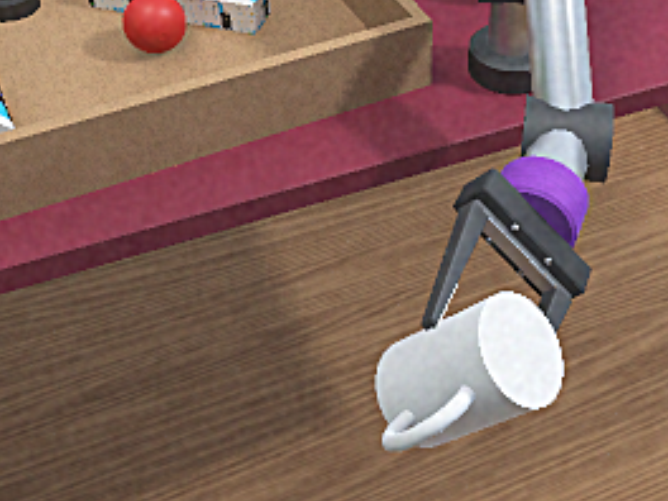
What's the distance from my viewpoint to the mug at x=469, y=373 in centimeters? Reply in plain English. Answer: About 56.2 centimetres.
Estimate the camera's range to the spot at pixel x=24, y=87. Measure in centimeters. Reply in plain English. Answer: Close to 96.3 centimetres.
Which is closest to the camera between the spot at pixel x=517, y=393 and the spot at pixel x=449, y=1? Reply in plain English. Answer: Pretty sure it's the spot at pixel x=517, y=393.
The spot at pixel x=570, y=110 is how far from the camera in centimeters? Reply in plain English. Answer: 74.6 centimetres or so.
How far into the scene is the spot at pixel x=428, y=74, counting from the camera in centimeters? Reply in plain English. Answer: Looks like 93.7 centimetres.
